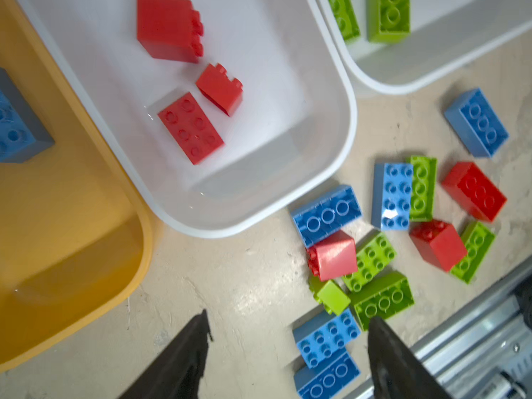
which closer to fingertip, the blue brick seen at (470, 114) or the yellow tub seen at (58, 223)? the yellow tub
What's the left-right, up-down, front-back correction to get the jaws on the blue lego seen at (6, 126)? 20.6 cm left / 5.0 cm up / 11.9 cm forward
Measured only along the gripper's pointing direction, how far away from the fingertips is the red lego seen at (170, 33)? ~15.1 cm
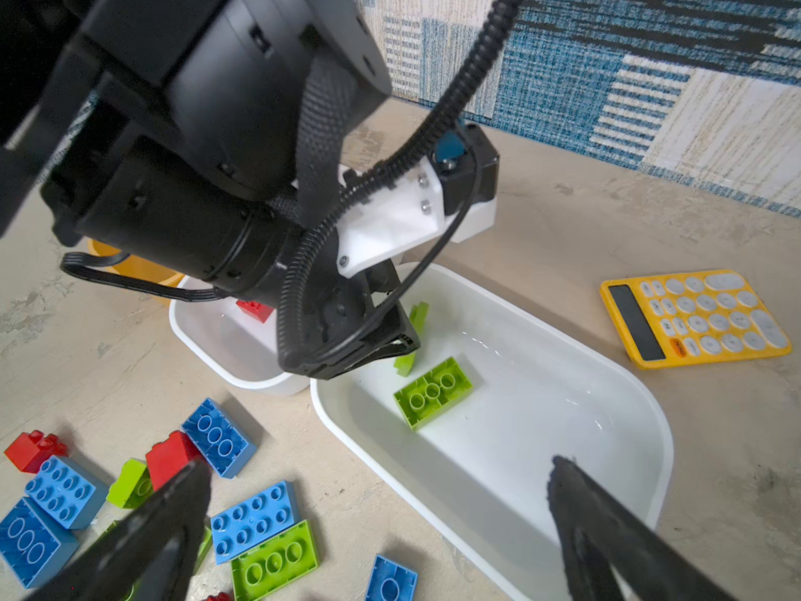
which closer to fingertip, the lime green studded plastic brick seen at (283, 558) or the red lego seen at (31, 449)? the lime green studded plastic brick
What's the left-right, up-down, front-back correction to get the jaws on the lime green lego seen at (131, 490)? 20.3 cm left / 18.5 cm down / 12.7 cm forward
